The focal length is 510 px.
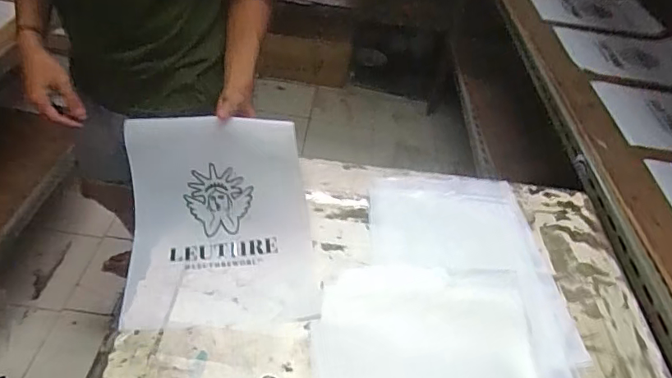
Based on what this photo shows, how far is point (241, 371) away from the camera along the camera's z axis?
600 mm

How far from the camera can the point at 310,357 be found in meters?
0.621

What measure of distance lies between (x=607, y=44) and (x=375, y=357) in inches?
42.40

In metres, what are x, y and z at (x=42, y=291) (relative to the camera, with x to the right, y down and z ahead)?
(-0.863, 0.300, 1.510)

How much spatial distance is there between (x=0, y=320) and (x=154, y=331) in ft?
3.531

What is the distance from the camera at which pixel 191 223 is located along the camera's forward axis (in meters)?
0.734

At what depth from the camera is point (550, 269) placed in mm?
773

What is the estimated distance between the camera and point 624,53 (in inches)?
49.63

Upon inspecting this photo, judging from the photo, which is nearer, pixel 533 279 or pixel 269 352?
pixel 269 352

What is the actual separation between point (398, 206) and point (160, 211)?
0.363 metres

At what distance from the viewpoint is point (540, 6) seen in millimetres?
1498

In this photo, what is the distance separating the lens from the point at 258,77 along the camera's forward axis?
2347mm

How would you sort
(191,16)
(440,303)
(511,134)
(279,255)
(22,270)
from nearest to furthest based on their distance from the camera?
(440,303)
(279,255)
(191,16)
(22,270)
(511,134)

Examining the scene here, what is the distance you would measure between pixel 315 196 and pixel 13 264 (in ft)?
3.953

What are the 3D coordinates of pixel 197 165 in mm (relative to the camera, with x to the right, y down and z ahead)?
(-197, -33, 731)

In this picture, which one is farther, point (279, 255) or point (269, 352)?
point (279, 255)

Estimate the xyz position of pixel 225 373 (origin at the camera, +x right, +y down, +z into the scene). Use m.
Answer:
(-0.128, 0.213, 0.595)

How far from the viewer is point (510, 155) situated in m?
1.679

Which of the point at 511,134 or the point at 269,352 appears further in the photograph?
the point at 511,134

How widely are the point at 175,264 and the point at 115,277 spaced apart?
1003 mm

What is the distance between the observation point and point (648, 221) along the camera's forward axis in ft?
2.743

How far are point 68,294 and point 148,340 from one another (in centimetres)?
107.4

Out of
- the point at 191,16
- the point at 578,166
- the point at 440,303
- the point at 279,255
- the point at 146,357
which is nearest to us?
the point at 146,357
